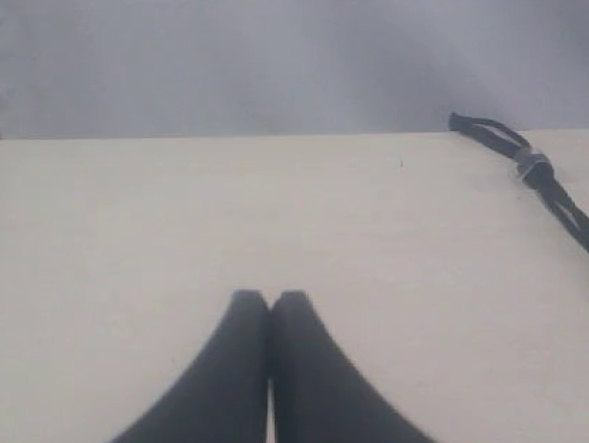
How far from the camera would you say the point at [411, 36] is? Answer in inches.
31.7 in
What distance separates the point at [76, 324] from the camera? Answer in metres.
0.442 m
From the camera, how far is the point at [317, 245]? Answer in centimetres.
52.6 cm
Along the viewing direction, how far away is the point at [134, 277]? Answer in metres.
0.489 m
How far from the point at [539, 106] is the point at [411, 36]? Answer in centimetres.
18.5 cm
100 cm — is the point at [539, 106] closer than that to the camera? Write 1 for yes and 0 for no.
1
